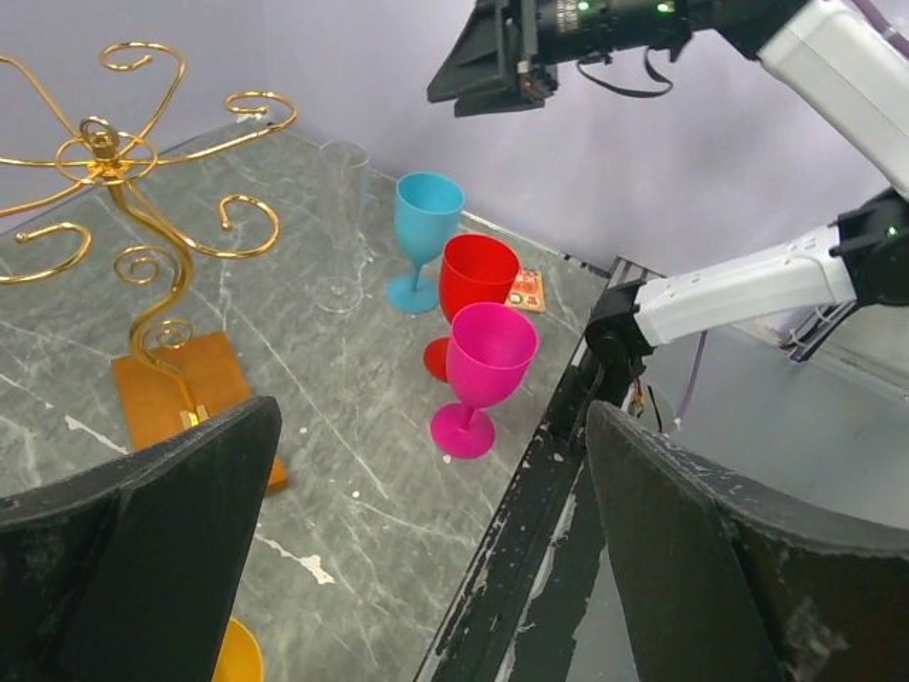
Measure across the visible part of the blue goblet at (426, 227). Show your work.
True size ≈ 18.3 cm
Edge pixels: (418, 312), (432, 174)
Size in pixels = sqrt((432 - 418)^2 + (312 - 174)^2) = 139 px
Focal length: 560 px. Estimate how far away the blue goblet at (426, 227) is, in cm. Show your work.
Depth = focal length * true size / size in pixels = 560 * 18.3 / 139 = 73.7 cm
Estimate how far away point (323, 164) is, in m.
0.623
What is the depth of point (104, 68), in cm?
74.3
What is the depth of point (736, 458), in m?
0.686
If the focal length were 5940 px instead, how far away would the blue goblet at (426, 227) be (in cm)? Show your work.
Depth = focal length * true size / size in pixels = 5940 * 18.3 / 139 = 782.0 cm
